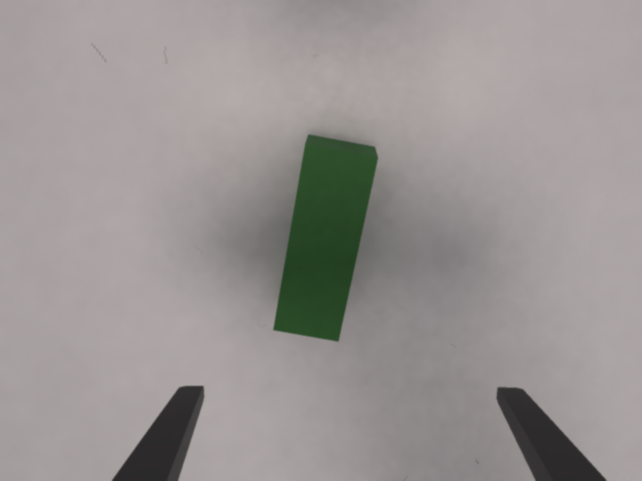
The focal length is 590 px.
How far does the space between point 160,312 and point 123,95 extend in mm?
100

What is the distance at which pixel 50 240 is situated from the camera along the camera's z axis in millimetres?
268

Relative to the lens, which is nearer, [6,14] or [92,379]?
[6,14]

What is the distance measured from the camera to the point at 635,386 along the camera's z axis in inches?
11.15

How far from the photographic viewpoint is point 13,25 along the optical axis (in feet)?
0.778

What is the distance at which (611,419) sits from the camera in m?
0.290

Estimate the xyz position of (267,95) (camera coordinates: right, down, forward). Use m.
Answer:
(-0.022, -0.060, 0.243)

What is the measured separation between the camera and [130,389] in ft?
0.961

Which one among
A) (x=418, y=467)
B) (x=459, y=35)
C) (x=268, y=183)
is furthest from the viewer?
(x=418, y=467)

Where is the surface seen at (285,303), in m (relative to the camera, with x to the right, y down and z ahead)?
(-0.015, 0.027, 0.248)

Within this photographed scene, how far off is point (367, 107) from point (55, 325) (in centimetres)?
18.0

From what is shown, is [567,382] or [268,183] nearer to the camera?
[268,183]

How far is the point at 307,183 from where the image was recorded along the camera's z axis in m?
0.231

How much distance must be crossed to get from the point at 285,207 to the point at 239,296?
0.049 metres

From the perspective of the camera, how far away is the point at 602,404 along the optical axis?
287 millimetres

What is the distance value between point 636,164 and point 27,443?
32.2 centimetres

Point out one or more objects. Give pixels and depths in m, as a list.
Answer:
- block [325,236]: 0.238 m

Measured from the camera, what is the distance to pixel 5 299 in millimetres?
278
